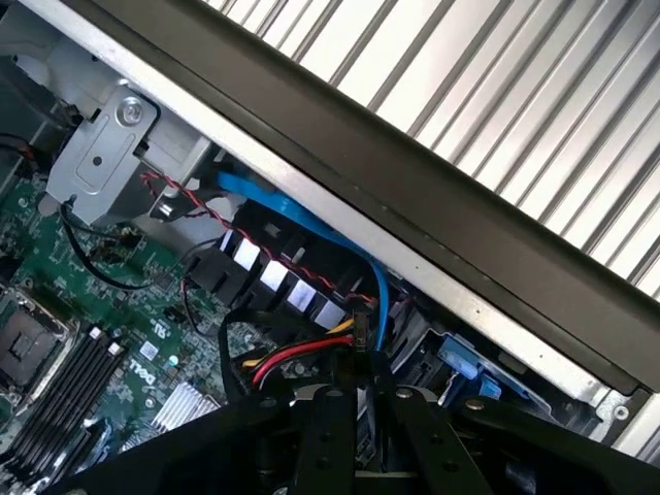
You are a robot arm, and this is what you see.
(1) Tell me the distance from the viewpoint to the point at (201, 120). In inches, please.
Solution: ~6.8 inches.
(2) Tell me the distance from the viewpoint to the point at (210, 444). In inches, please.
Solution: ~3.3 inches.
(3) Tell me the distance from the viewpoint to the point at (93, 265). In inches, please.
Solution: ~13.4 inches.
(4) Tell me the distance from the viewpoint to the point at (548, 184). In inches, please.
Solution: ~12.6 inches.
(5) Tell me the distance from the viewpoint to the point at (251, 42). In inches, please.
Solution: ~6.8 inches.
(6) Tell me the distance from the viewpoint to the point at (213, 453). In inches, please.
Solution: ~3.4 inches.
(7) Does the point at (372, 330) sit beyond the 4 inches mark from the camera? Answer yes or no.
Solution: Yes.
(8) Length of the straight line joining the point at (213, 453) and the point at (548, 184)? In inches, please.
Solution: ~12.7 inches.
